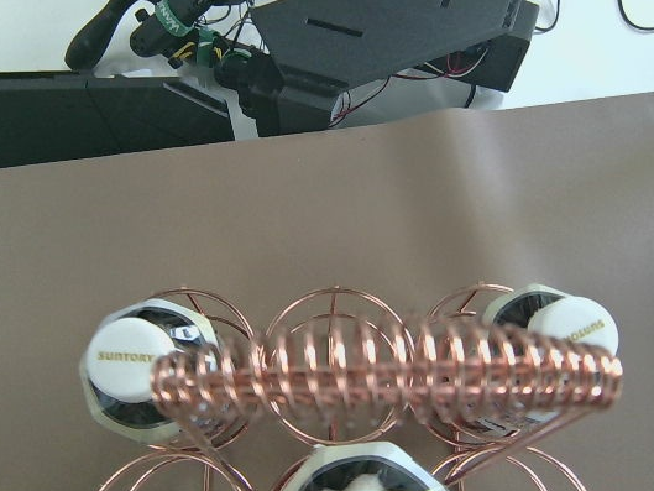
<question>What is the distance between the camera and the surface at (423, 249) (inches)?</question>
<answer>18.3 in</answer>
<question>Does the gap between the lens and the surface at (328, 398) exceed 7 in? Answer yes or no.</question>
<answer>No</answer>
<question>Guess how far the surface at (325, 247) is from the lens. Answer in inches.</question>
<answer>18.2 in</answer>
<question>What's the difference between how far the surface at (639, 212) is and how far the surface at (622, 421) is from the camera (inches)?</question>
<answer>2.5 in</answer>
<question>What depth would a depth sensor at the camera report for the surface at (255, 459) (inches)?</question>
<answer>15.8 in</answer>
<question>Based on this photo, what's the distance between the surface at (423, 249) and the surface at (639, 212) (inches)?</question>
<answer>7.4 in</answer>
